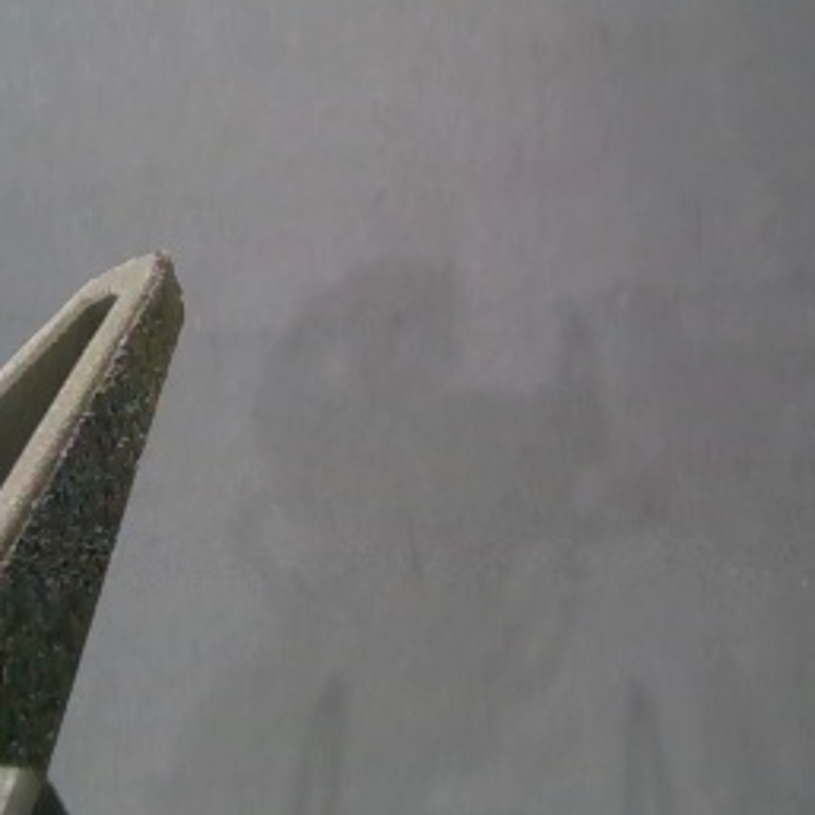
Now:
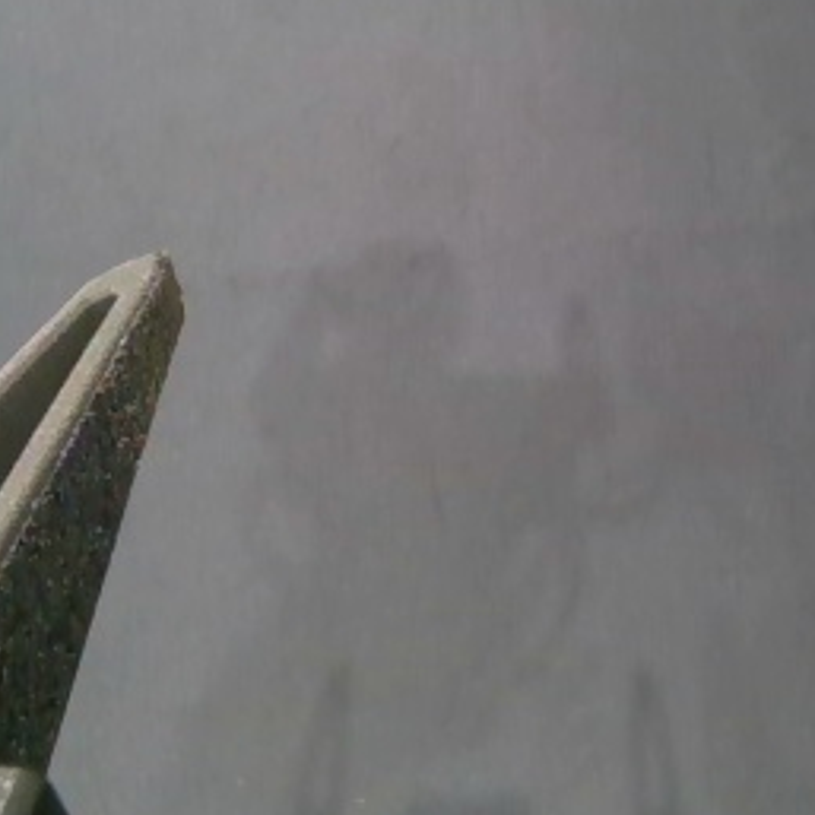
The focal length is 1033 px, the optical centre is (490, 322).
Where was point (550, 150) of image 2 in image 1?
[537, 203]
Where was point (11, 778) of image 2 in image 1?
on the gripper
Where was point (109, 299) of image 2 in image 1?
on the gripper
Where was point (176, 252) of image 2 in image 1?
hidden
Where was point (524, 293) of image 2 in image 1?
[510, 349]
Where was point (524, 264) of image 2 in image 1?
[510, 319]
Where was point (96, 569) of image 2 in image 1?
on the gripper
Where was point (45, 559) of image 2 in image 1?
on the gripper
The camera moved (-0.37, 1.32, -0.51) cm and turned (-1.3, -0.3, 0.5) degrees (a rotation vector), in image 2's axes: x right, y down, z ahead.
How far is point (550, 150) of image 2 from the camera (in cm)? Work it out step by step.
In image 1: (537, 203)
Lens distortion: small
Corrected for the turn = (537, 203) rotated by (1.3, 0.3, -0.5) degrees = (541, 179)
Disparity in y = 179 - 150 = 29 px
Pixels from centre = 179 - 322 = -143 px
Depth = (focal length * move down - pixels from centre * move ahead) / disparity = (1033 * 1.32 - (-143) * (-0.51)) / 29 = (1363.56 - 72.93) / 29 = 1290.63 / 29 = 44.5 cm
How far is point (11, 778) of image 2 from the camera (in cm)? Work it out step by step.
In image 1: it moves with the camera, so can't triangulate
Depth ~ 6.2 cm
